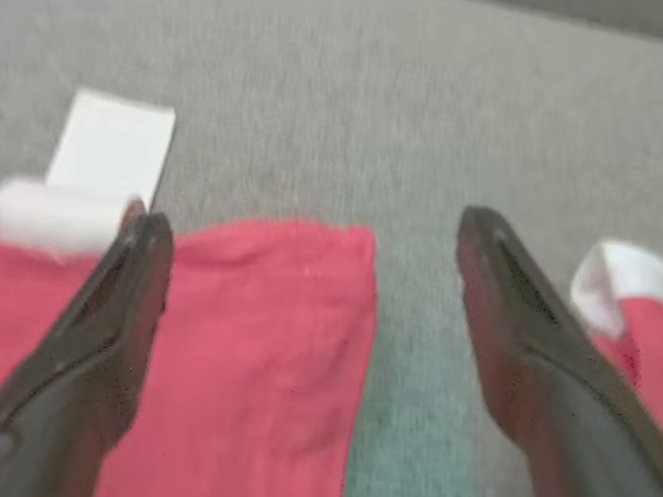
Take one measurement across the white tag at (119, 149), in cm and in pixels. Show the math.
Physical size ≈ 2.7 cm
Edges: (61, 134), (165, 161)
Apparent size = √((165 - 61)² + (161 - 134)²) = 107 px
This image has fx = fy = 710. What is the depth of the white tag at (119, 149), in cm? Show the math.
Distance = focal length × physical size / apparent size = 710 × 2.7 / 107 = 17.9 cm
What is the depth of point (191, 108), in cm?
19.0
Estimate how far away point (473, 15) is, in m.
0.25
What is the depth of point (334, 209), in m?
0.17
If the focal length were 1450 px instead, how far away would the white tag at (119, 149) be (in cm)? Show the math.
Distance = focal length × physical size / apparent size = 1450 × 2.7 / 107 = 36.6 cm
